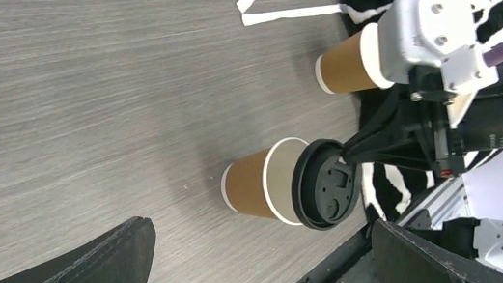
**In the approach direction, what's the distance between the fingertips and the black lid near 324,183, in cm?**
13.2

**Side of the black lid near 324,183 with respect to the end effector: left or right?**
right

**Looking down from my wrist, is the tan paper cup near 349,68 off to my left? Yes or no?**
No

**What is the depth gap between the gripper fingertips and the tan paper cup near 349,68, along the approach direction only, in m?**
0.356

